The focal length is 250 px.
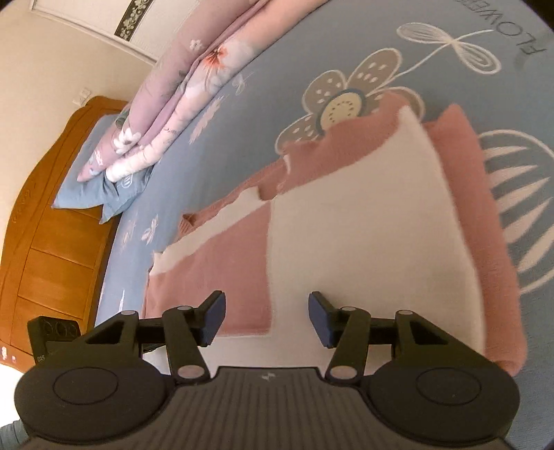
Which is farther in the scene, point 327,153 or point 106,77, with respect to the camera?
point 106,77

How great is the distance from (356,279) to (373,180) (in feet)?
0.216

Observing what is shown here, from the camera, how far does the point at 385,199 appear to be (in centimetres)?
14.5

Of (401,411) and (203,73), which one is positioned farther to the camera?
(203,73)

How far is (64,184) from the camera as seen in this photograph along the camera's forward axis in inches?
39.59

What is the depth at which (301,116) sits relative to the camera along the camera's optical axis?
0.280m

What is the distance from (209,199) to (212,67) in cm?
40.5

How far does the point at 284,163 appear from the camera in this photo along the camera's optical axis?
0.258 m

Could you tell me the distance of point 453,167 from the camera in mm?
112

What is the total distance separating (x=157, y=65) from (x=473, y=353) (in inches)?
33.17

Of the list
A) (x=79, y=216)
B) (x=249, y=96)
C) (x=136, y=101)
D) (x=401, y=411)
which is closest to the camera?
(x=401, y=411)

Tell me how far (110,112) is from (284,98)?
5.204 ft

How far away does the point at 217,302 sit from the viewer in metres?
0.120

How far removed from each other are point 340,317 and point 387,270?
0.054 metres

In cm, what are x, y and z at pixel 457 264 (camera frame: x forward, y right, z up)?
(9.9, 9.1, -1.2)

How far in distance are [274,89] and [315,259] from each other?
314mm

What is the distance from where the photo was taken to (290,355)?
0.158m

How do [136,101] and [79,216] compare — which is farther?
[79,216]

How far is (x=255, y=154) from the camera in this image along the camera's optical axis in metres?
0.328

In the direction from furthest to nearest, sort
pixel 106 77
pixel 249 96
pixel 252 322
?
pixel 106 77 → pixel 249 96 → pixel 252 322

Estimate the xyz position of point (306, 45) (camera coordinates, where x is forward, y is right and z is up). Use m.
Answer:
(0.339, 0.065, 0.325)

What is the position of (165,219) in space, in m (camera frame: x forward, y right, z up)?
(0.538, -0.224, 0.043)

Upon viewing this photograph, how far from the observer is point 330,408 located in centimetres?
4.6
